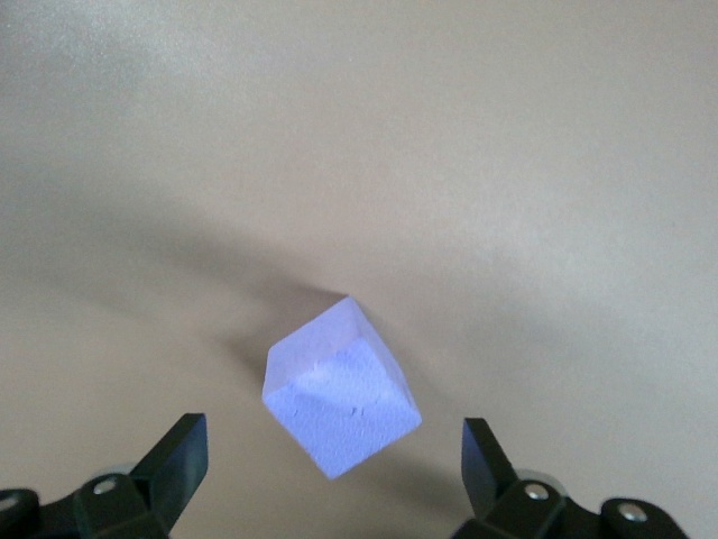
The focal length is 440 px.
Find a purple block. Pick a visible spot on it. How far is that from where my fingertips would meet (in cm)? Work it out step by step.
Where the fingertips would meet: at (335, 438), depth ≈ 16.4 cm
Purple block: at (338, 392), depth ≈ 20.7 cm
Forward = object depth - fingertip depth = 20.7 - 16.4 = 4.3 cm
Right of the fingertips ≈ -0.1 cm
Down from the fingertips ≈ -0.6 cm
Total distance = √(forward² + right² + down²) = √(4.3² + (-0.1)² + (-0.6)²) = 4.3 cm
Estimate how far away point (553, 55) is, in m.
0.238
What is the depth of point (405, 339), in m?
0.272
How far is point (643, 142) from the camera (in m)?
0.258
